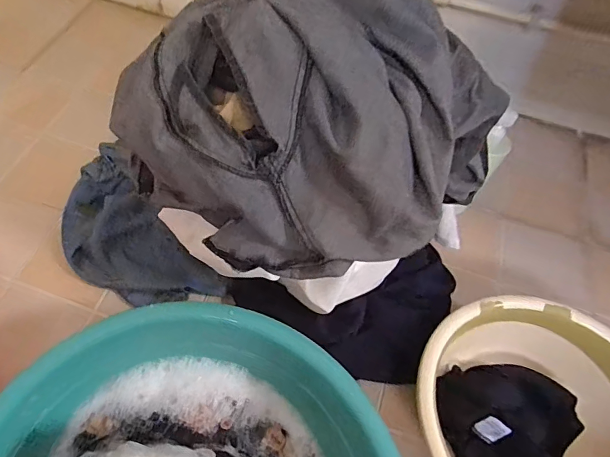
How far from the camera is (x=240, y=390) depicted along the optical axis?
521 mm

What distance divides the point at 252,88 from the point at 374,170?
0.137m

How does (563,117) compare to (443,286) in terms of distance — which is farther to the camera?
(563,117)

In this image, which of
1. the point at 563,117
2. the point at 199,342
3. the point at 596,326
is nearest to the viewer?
the point at 199,342

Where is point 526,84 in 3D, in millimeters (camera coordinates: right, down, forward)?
(433, -283, 951)

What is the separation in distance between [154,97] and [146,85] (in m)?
0.017

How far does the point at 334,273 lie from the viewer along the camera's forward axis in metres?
0.448

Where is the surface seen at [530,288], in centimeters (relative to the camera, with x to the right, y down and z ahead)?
(36.5, 10.2, 76.8)

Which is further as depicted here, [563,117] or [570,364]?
[563,117]

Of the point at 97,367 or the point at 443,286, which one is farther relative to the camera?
the point at 443,286

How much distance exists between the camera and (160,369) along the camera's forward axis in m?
0.510

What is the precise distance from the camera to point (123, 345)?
18.51 inches

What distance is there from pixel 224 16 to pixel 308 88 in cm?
10.5

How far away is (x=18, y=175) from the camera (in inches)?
29.63

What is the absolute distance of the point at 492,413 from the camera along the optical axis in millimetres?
575

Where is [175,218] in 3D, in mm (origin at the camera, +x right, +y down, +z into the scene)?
(-176, -12, 574)

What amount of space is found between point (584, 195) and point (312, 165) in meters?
0.753

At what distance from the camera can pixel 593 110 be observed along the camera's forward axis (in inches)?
38.96

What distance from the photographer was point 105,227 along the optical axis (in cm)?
66.5

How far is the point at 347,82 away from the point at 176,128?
0.536 feet

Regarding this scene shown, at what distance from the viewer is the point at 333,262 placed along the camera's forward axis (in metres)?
0.446

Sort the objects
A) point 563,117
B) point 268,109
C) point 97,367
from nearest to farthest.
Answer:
1. point 268,109
2. point 97,367
3. point 563,117

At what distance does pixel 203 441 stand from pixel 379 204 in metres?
0.331
